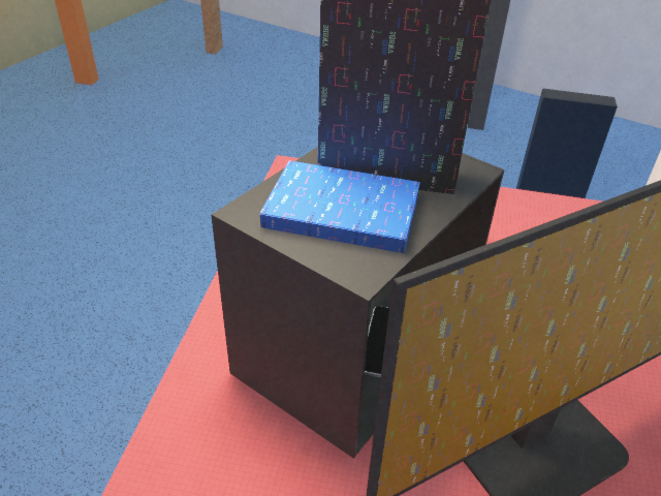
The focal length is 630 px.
I'm trying to figure out how much farther back point (457, 248) is than point (268, 197). Any idea (mm)?
Answer:
193
From this vantage point, how far off is the monitor at (558, 330) (mm)?
Answer:
698
Which is closest to the camera between the book at (342, 206) and point (533, 159)?
Answer:
book at (342, 206)
In this picture, how far from the camera is point (452, 446) (mm)?
Answer:
745
